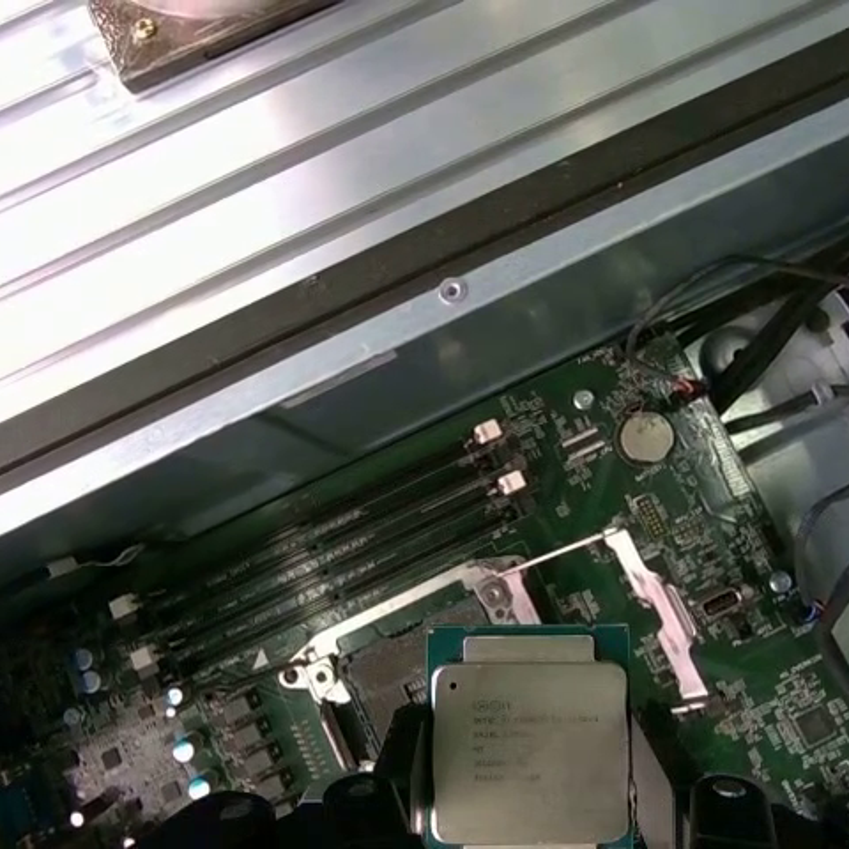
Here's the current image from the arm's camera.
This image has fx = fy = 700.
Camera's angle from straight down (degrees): 11
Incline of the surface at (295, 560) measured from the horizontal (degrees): 2
